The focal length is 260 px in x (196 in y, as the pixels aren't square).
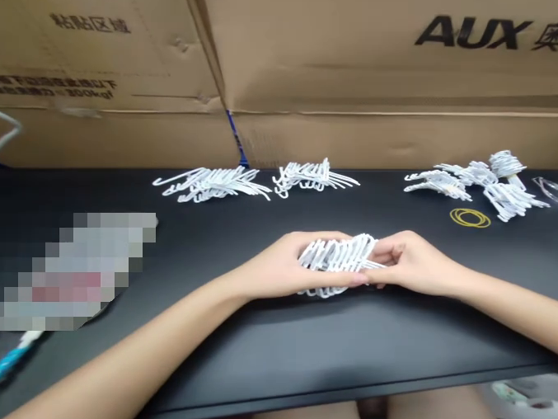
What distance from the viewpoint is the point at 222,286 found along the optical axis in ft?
0.776

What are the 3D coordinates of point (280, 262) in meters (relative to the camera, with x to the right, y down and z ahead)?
(0.003, 0.064, 0.243)

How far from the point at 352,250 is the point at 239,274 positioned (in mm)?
102

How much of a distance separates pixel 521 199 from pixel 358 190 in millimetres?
245

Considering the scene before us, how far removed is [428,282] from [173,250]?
303 mm

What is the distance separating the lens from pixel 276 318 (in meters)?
0.266

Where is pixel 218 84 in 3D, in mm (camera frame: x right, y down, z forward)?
(-73, -211, 366)

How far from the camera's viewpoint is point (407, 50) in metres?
0.270

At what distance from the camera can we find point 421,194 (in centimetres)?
38.3

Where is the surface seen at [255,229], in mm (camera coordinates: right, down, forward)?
(-29, 37, 380)

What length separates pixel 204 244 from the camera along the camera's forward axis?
1.213 ft

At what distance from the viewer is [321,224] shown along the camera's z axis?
371 mm

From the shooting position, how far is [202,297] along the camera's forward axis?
0.763ft

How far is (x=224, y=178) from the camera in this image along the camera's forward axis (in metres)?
0.409

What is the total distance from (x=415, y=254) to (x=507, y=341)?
0.457 ft

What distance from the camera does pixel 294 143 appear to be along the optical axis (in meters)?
0.428
